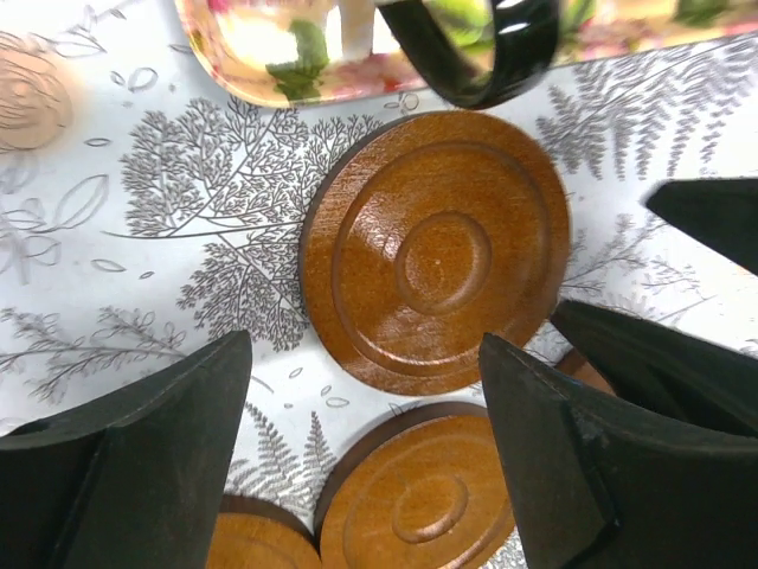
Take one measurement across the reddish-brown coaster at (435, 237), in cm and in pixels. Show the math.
Actual size ≈ 10.7 cm
Edge pixels: (321, 337), (549, 158)
Size in the image = √((549 - 321)² + (337 - 158)²) = 290 px
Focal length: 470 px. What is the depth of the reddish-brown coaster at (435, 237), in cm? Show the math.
Depth = focal length × actual size / size in the image = 470 × 10.7 / 290 = 17.3 cm
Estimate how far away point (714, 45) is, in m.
0.195
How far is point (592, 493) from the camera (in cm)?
7.7
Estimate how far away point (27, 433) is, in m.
0.068
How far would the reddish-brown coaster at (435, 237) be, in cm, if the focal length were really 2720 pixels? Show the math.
Depth = focal length × actual size / size in the image = 2720 × 10.7 / 290 = 100.4 cm
